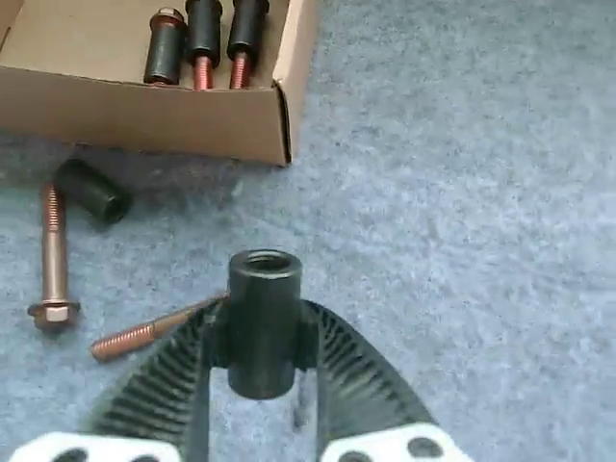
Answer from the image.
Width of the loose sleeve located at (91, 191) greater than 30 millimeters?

no

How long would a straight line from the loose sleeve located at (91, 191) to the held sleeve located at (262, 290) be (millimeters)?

135 millimeters

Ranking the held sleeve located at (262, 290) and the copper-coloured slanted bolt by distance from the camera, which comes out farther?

the copper-coloured slanted bolt

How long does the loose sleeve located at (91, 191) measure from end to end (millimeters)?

37 millimeters

